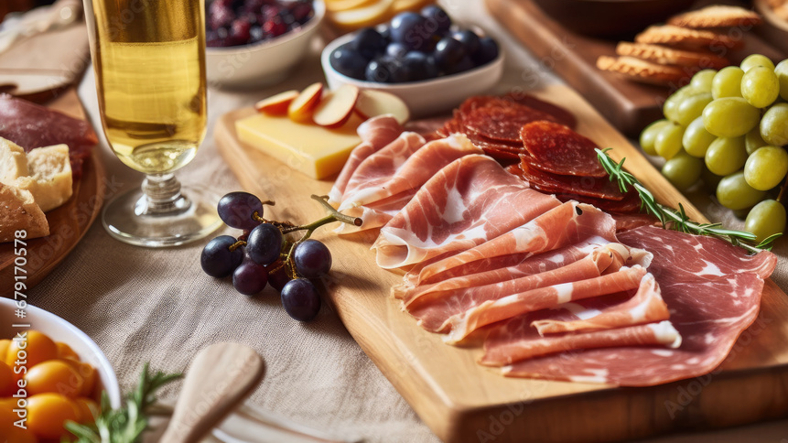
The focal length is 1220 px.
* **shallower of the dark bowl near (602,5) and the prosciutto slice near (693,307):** The prosciutto slice
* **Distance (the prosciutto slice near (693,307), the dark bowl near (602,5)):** 293 mm
